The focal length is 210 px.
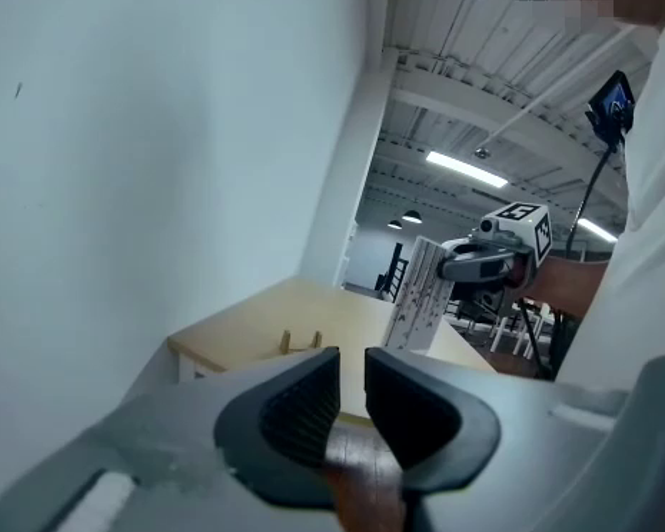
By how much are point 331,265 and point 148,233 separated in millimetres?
1228

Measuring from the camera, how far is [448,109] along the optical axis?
1.58m

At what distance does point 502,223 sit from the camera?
0.24 metres

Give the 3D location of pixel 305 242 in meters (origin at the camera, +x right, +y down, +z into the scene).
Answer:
(-0.180, -0.154, 1.413)

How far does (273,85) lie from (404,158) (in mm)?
3166

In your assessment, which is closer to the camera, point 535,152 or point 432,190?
point 535,152

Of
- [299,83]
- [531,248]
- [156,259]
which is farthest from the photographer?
[299,83]

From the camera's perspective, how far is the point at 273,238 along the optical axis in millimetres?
884

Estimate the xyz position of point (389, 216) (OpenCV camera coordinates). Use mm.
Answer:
(976, -829, 3523)

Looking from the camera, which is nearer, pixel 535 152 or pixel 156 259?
pixel 156 259

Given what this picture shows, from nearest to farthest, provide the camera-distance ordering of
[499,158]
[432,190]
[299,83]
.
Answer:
1. [299,83]
2. [499,158]
3. [432,190]

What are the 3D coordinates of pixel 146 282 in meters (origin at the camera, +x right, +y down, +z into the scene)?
(-0.352, 0.042, 0.345)

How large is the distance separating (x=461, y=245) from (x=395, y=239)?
3455mm

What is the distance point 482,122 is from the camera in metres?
1.55

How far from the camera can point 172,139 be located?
11.28 inches

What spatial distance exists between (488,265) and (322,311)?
734 mm

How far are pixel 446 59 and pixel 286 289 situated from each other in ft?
7.75

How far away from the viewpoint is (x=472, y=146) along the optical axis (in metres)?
2.41

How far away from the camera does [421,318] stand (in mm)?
227

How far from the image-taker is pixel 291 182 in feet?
2.81

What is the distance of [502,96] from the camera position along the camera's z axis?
1.41 meters

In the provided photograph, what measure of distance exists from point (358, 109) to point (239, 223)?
1.32m

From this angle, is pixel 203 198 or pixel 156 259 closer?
pixel 156 259
